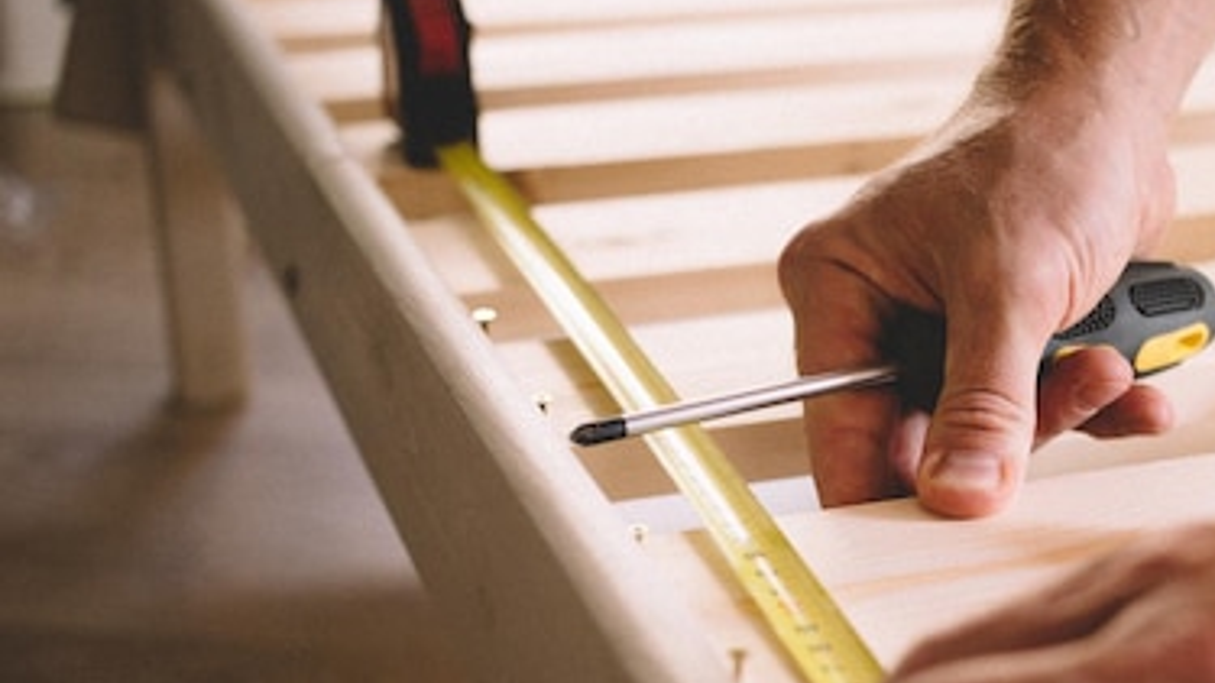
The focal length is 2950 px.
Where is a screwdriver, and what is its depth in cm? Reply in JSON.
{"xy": [915, 351], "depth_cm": 88.7}
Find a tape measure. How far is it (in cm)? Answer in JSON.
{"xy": [607, 344], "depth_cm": 96.1}
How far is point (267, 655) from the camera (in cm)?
140.9
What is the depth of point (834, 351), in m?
0.900
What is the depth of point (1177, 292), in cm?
93.6
